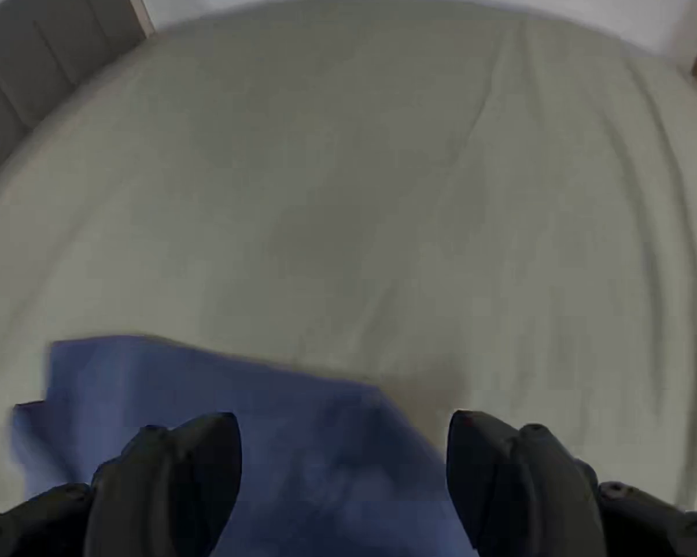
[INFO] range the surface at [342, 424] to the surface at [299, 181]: 15.6 cm
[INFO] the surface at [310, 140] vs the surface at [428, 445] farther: the surface at [310, 140]
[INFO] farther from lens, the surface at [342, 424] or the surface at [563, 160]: the surface at [563, 160]
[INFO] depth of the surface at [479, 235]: 17.8 cm
